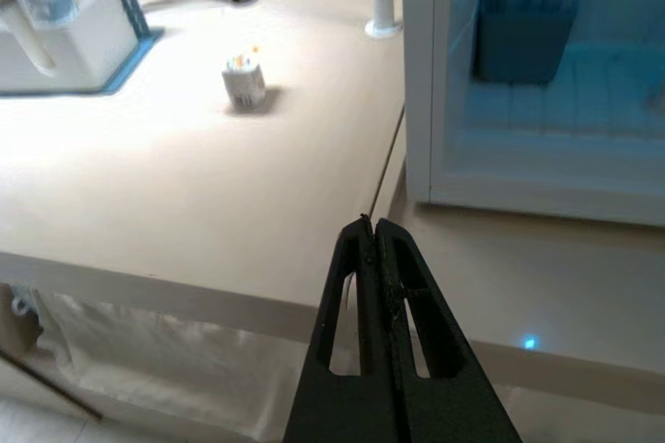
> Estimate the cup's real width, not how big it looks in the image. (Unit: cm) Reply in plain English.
Best guess: 4.9 centimeters.
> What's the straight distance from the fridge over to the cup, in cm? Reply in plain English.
~30.2 centimeters
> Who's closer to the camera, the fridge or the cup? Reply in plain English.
The fridge is closest.
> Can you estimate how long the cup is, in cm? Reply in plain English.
About 7.0 centimeters.
